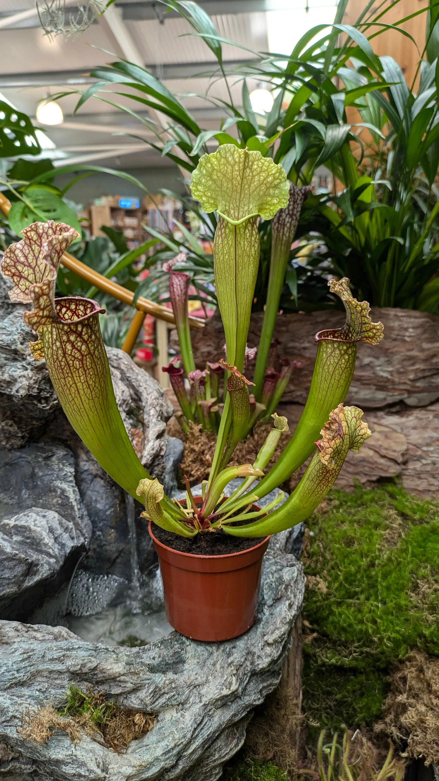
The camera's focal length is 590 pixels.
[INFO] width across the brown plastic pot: 0.076 m
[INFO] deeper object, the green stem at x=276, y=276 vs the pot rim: the green stem
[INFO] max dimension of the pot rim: 0.084 m
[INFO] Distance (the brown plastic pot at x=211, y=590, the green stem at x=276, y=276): 0.349 m
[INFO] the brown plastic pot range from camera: 0.463 m
